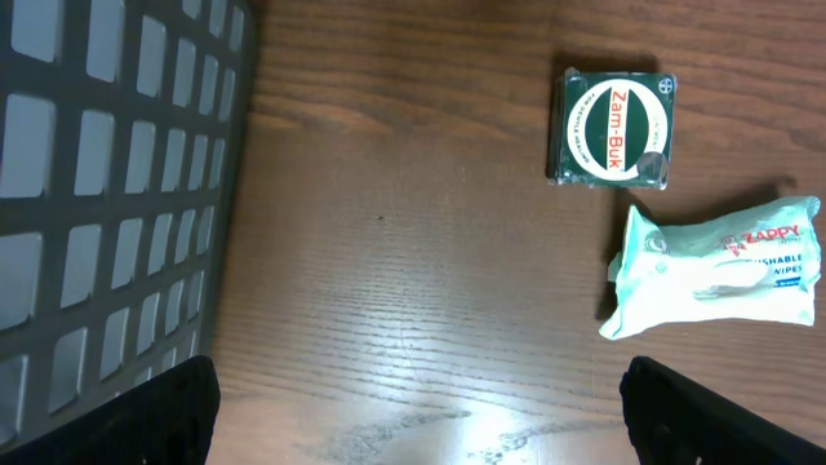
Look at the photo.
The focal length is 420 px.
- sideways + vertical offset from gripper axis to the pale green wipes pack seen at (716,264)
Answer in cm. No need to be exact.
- right 16 centimeters and down 4 centimeters
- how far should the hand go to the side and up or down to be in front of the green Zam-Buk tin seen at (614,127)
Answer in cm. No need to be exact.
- right 11 centimeters and up 2 centimeters
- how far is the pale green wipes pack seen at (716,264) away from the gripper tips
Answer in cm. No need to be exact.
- 21 centimeters
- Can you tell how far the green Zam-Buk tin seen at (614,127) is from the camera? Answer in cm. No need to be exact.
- 23 centimeters
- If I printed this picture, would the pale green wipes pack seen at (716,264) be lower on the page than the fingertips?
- no
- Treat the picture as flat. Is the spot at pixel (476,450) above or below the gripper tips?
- below
